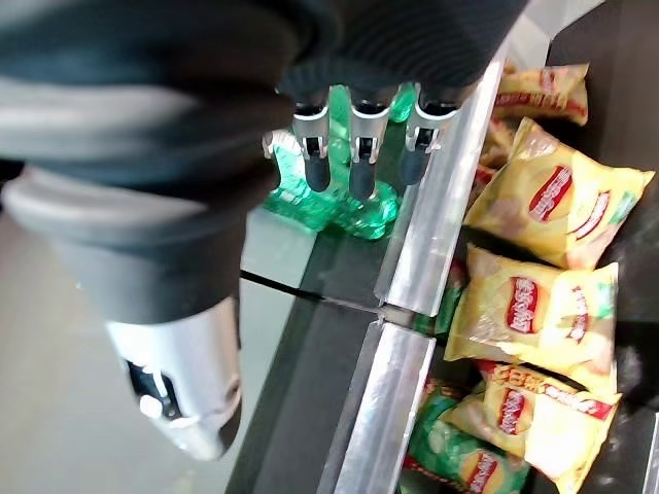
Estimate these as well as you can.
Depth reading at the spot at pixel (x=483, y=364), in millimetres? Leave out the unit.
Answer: 428
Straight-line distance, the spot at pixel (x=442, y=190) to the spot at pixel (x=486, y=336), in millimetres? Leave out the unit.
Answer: 236
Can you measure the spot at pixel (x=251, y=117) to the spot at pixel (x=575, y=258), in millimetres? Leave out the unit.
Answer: 515
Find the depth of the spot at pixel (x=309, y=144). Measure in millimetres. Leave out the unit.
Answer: 174
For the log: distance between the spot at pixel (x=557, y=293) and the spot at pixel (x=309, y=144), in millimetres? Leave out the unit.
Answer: 399
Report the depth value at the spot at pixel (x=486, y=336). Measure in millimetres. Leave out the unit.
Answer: 419
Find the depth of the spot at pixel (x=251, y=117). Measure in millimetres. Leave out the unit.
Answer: 54
